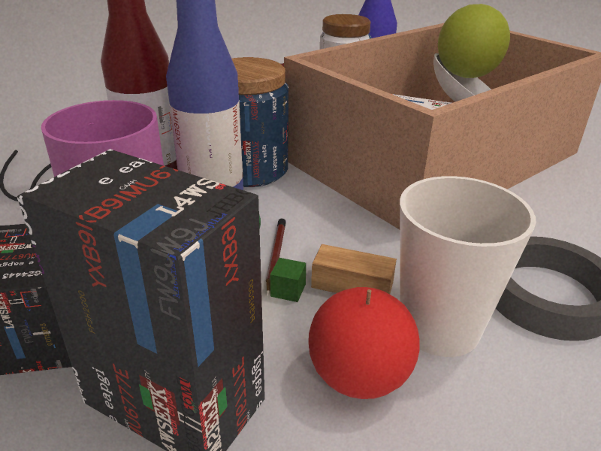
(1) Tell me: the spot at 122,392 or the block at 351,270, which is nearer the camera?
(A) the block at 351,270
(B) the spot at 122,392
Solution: B
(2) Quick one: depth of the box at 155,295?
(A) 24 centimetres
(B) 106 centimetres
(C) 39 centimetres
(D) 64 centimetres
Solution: A
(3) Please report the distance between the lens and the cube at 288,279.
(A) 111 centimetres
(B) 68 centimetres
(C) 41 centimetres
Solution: C
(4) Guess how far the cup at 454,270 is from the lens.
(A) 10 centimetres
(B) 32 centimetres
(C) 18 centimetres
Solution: B
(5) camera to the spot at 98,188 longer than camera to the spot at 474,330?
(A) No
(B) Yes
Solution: A
